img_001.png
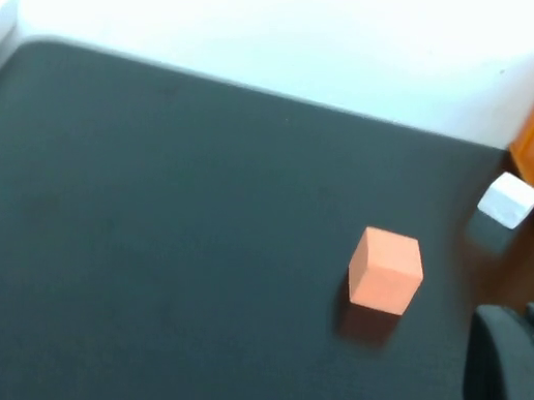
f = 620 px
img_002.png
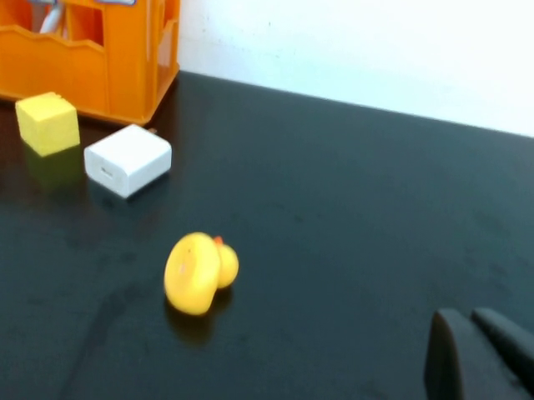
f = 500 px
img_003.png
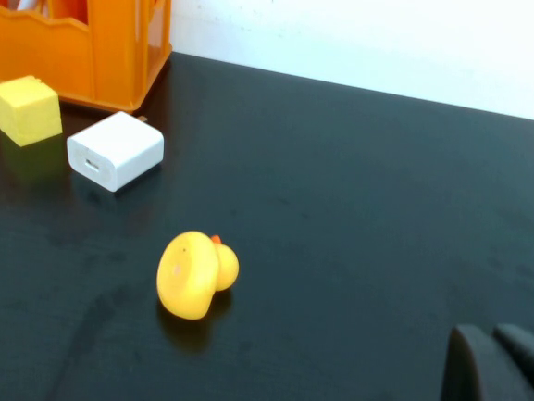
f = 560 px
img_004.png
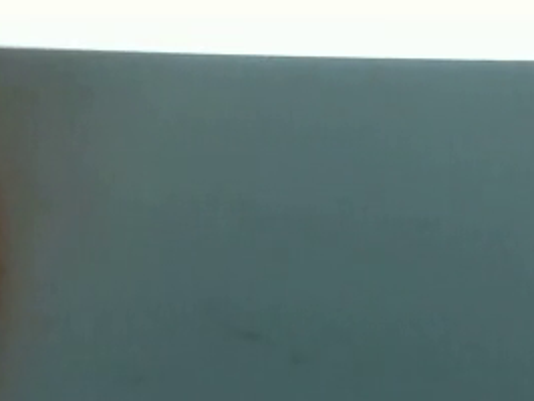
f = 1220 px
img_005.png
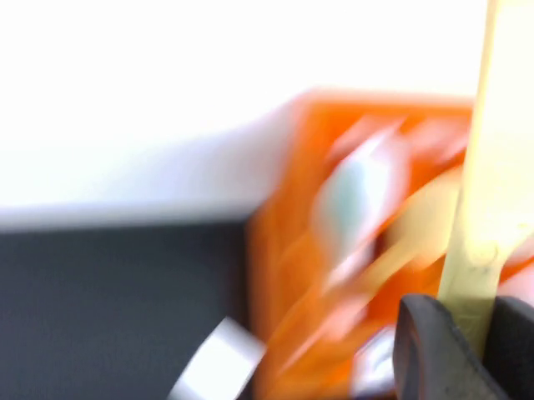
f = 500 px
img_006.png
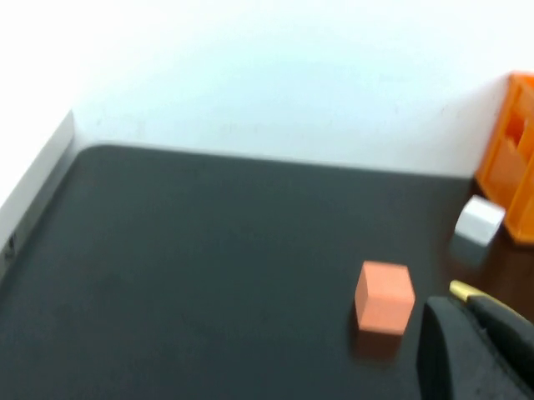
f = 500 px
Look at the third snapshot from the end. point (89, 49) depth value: 24.3 in
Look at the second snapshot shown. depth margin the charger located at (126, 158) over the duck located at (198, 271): 3.4 in
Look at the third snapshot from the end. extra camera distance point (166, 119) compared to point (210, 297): 4.1 in
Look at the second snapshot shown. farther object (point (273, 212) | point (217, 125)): point (217, 125)
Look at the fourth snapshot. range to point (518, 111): 23.0 in
